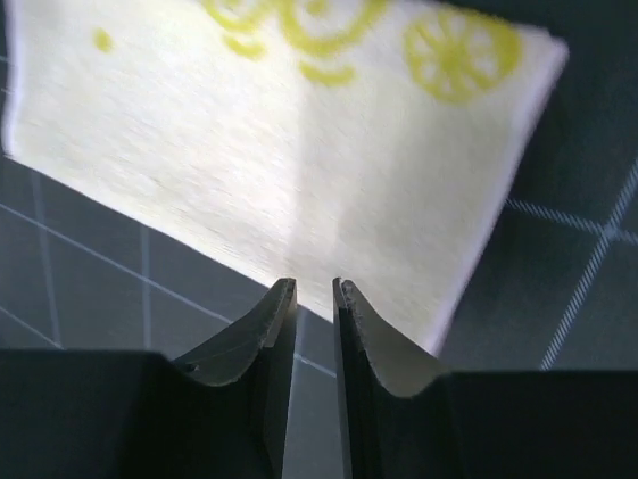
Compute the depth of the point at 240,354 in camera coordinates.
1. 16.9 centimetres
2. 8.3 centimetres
2.
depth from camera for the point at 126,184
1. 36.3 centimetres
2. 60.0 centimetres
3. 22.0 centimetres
3.
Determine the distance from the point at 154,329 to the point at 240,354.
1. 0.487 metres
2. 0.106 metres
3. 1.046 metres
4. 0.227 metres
4.
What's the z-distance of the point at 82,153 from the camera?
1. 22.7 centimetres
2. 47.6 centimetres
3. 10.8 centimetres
1.
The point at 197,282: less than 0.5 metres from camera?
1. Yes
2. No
1.
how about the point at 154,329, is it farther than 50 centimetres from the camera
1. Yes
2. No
2.
